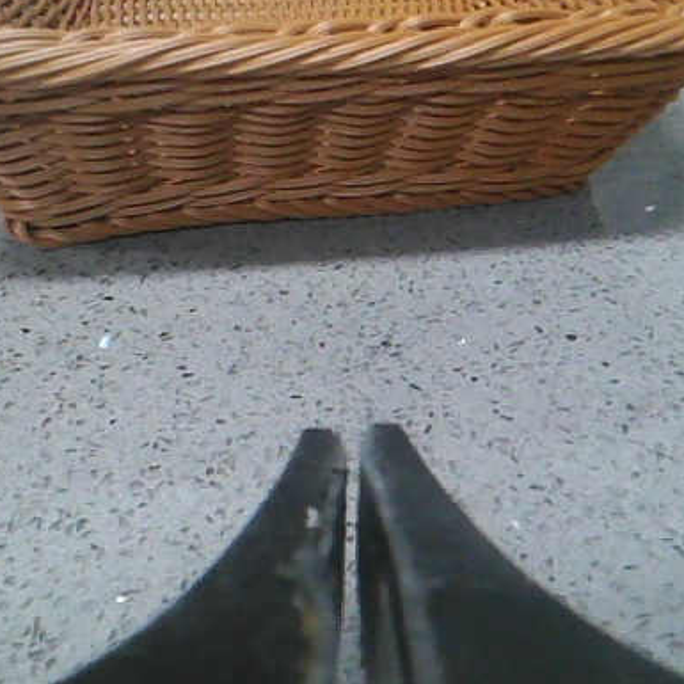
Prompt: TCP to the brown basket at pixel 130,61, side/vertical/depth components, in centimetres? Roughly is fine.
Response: left 4 centimeters / up 5 centimeters / forward 10 centimeters

